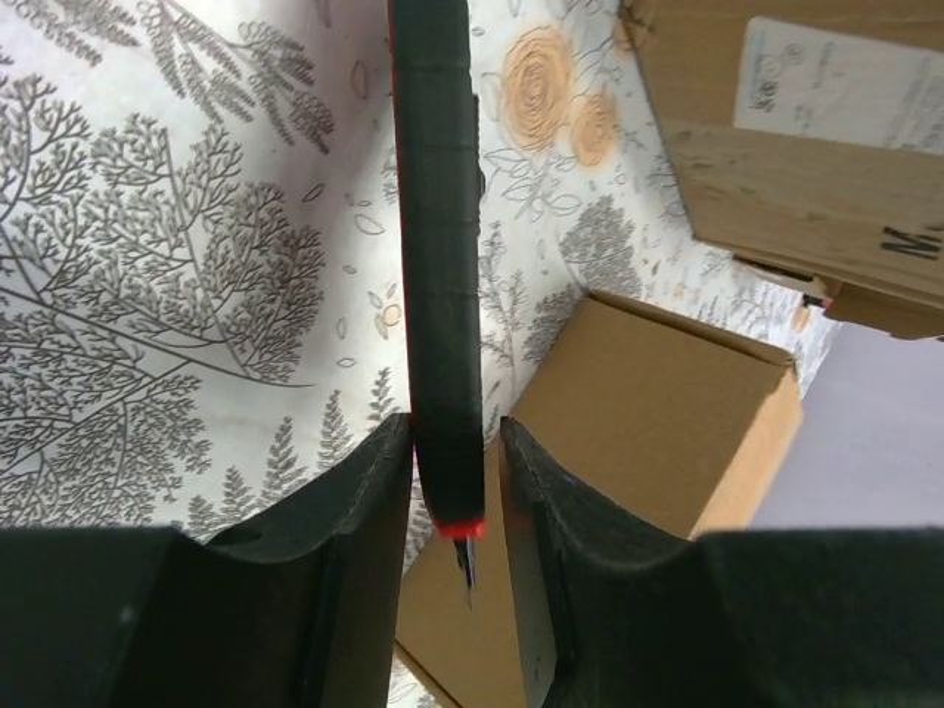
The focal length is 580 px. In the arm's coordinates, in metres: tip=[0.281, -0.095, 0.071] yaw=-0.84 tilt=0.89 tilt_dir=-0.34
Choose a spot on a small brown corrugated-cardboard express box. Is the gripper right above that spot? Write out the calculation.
Small brown corrugated-cardboard express box: at (670, 412)
Where the gripper would land: (335, 363)
Gap right in the image ≈ 0.106 m
Gap up in the image ≈ -0.039 m
Image right, in the arm's axes = (cos(yaw), sin(yaw)) = (cos(-0.84), sin(-0.84)) = (0.667, -0.745)
Image up, in the arm's axes = (-sin(yaw), cos(yaw)) = (0.745, 0.667)
Move = gap right * image right + gap up * image up = 0.106 * (0.667, -0.745) + (-0.039) * (0.745, 0.667) = (0.042, -0.105) m
Target = tip + move = (0.281, -0.095) + (0.042, -0.105) = (0.323, -0.200) m
Distance to move = sqrt(0.042^2 + (-0.105)^2) = 0.113 m
Lined up (within 0.02 m)? 0.113 >= 0.02, so no
